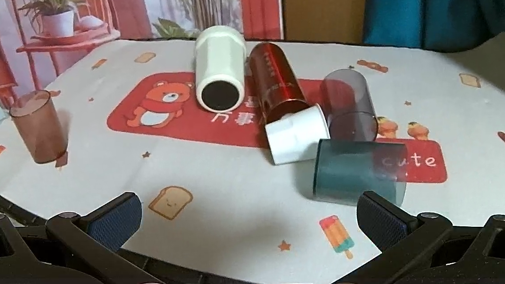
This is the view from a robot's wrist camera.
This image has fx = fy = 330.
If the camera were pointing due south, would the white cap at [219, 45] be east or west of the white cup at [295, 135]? East
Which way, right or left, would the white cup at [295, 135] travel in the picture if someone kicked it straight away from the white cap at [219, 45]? Right
